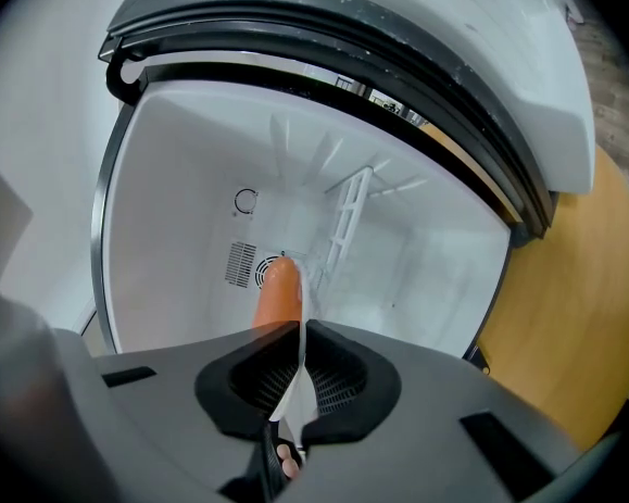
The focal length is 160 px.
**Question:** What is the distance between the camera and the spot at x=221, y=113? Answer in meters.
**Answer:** 0.089

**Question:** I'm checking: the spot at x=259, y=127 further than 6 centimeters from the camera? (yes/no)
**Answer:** Yes

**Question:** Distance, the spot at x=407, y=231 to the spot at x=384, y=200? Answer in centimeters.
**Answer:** 16.3

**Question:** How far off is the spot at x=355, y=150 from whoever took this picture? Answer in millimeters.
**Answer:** 111

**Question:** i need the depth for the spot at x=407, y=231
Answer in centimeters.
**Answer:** 32.7

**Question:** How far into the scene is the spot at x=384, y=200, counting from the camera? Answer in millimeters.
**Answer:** 207

